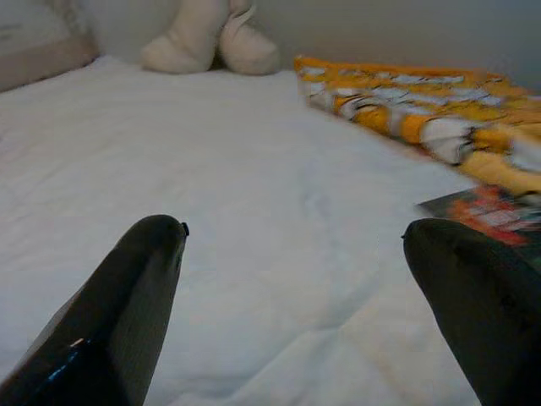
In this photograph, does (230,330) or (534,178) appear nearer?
(230,330)

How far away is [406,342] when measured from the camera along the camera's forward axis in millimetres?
307

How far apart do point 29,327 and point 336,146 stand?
53.0cm

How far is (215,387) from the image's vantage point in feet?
0.933

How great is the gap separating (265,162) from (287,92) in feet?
1.512

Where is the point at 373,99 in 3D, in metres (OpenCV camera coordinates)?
(0.225, -0.220, 0.748)

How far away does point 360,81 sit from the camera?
3.590ft

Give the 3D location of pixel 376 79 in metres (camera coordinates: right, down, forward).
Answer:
(0.350, -0.397, 1.125)

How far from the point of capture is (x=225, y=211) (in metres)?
0.453

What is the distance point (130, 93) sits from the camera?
2.983 ft

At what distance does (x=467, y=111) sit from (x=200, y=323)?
0.847 metres

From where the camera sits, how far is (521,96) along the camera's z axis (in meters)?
0.997

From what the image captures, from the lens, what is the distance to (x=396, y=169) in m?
0.572

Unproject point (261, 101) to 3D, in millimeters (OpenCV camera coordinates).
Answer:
(-22, -257, 899)

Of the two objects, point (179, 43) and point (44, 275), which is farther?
point (179, 43)

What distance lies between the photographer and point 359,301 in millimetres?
336

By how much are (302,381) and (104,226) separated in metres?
0.290

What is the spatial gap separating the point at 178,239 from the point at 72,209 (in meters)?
0.414

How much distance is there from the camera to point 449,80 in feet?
3.767

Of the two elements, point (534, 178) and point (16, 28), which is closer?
point (534, 178)

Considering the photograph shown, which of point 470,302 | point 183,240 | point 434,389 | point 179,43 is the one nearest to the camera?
point 470,302

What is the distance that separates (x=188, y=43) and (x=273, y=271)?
0.997 m

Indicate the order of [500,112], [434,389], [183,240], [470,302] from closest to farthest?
[470,302] → [183,240] → [434,389] → [500,112]
